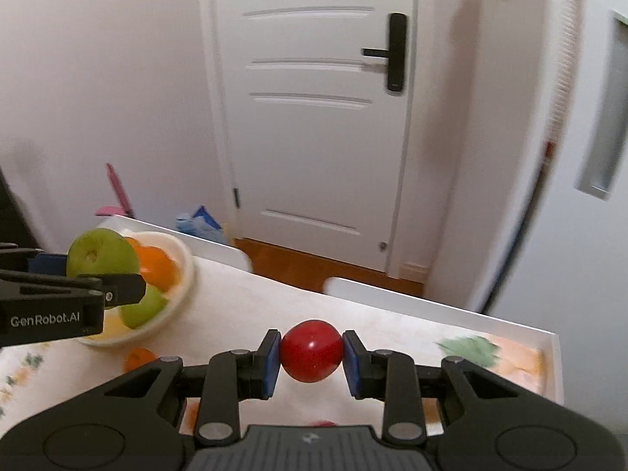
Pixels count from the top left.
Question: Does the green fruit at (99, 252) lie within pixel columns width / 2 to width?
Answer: no

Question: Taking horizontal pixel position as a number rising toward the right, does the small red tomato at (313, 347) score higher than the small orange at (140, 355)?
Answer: yes

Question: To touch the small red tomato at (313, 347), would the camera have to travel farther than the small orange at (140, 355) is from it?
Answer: no

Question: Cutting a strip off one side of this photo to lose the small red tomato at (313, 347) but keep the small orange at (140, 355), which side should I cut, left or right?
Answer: right

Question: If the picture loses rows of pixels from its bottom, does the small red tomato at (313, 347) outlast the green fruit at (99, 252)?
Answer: no

